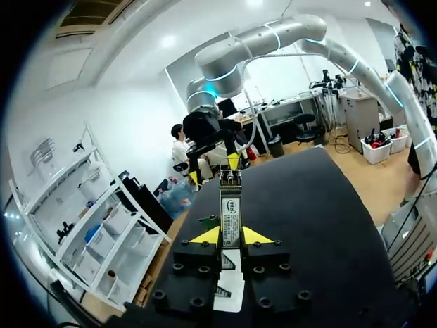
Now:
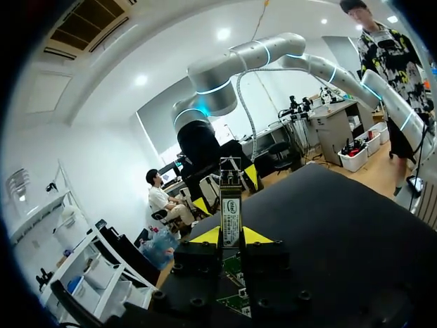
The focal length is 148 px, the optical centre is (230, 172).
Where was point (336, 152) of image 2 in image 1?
[360, 138]
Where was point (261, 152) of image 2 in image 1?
[288, 118]
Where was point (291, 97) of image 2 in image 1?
[324, 71]
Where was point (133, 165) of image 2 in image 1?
[159, 118]
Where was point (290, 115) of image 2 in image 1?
[321, 88]
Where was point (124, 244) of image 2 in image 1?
[144, 193]
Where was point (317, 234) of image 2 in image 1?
[291, 218]
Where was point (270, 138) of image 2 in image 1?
[299, 106]
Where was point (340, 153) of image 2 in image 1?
[363, 140]
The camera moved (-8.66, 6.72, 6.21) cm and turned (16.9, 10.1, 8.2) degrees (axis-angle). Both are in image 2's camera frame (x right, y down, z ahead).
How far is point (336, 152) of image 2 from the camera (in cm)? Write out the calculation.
In image 1: (360, 138)
Lens distortion: too large to triangulate
Depth: about 158.8 cm
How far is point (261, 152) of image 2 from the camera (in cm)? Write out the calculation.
In image 1: (288, 118)
Lens distortion: too large to triangulate
Depth: about 271.0 cm
